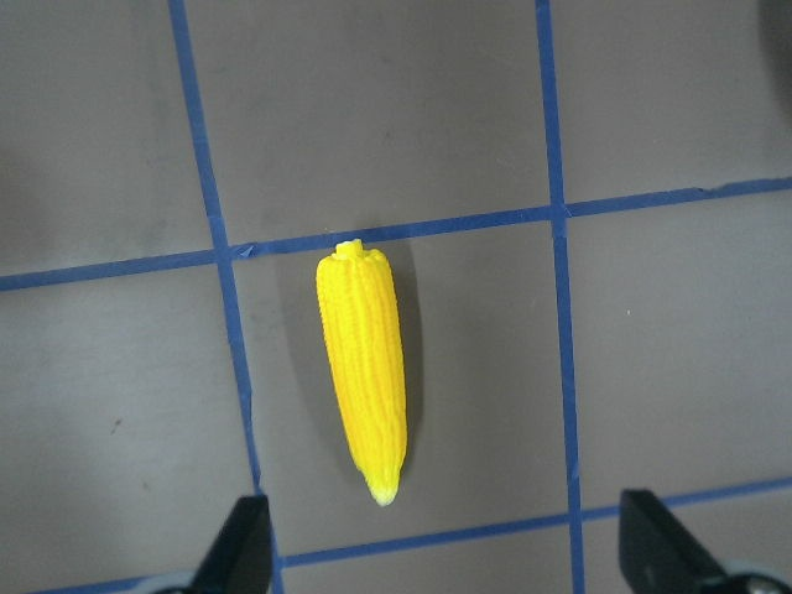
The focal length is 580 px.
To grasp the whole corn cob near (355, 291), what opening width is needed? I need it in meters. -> ~0.047 m
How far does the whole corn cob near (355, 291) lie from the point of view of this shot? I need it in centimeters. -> ~36.1 cm
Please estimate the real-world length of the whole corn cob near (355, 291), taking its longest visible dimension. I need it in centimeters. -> ~18.8 cm
